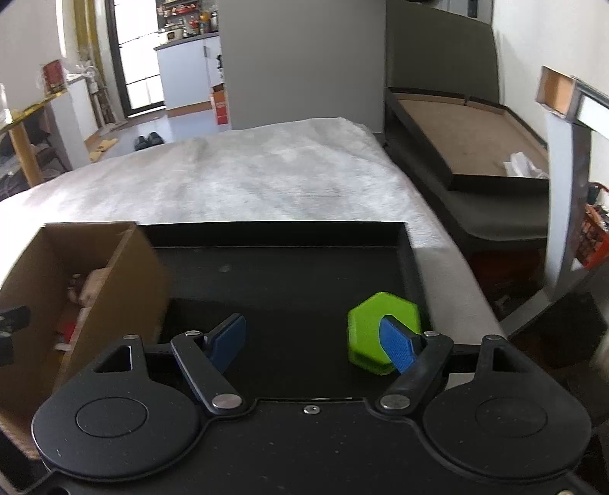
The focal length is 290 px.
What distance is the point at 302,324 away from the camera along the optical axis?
23.5 centimetres

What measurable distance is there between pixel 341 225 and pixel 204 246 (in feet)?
0.499

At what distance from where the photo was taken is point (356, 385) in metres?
0.194

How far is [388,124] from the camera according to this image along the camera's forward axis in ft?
2.040

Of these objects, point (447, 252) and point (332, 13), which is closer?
point (447, 252)

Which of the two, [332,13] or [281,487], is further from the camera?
[332,13]

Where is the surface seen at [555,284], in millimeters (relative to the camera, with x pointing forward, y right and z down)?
(333, 413, 60)

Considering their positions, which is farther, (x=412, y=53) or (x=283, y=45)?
(x=283, y=45)

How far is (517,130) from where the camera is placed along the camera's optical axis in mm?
568

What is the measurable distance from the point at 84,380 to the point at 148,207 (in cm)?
40.7

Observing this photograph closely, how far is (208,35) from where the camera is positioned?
1845mm

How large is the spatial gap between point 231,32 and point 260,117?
0.500 m

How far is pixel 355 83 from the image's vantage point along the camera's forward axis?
4.361ft

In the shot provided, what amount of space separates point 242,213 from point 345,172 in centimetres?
16.7

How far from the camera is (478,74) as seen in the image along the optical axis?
0.579 meters

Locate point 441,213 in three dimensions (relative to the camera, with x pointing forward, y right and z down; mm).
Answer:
(401, 209, -52)

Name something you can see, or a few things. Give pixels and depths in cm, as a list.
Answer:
- green hexagonal block (366, 324): 18.2 cm
- black tray (281, 274): 27.6 cm

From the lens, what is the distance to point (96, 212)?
1.336 feet
